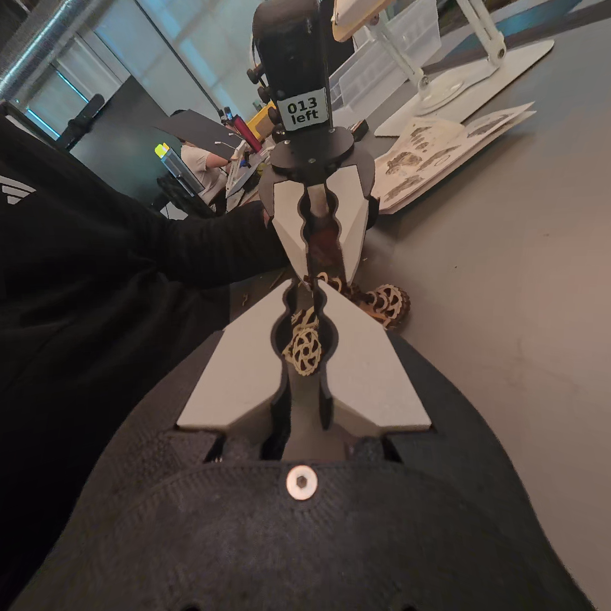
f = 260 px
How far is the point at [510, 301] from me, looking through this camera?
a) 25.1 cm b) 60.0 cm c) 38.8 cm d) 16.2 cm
d
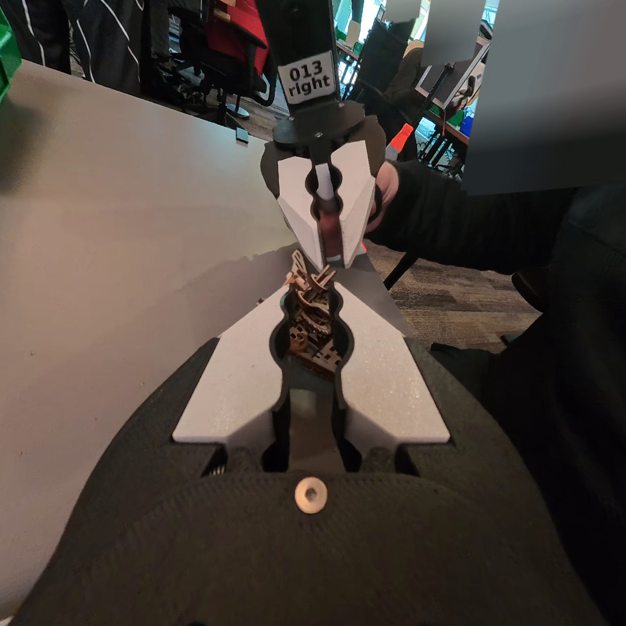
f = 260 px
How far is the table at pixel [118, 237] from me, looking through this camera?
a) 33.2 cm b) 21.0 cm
b
